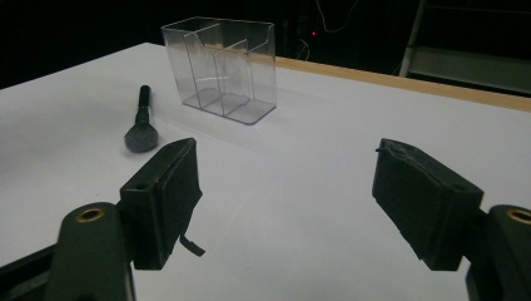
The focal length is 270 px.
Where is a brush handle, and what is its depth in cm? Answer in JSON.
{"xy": [143, 114], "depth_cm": 32.1}
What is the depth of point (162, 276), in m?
0.18
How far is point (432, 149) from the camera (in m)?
0.27
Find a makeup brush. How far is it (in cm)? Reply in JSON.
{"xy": [143, 134], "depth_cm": 28.5}
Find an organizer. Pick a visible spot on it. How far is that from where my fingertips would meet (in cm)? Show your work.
Where the fingertips would meet: pixel (286, 166), depth ≈ 11.2 cm
Organizer: pixel (219, 49), depth ≈ 28.3 cm
Ahead = object depth - fingertip depth = 28.3 - 11.2 = 17.1 cm
Right of the fingertips ≈ -5.6 cm
Down from the fingertips ≈ -11.1 cm
Total distance = sqrt(ahead^2 + right^2 + down^2) = sqrt(17.1^2 + (-5.6)^2 + (-11.1)^2) = 21.1 cm
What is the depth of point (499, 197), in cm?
21.4
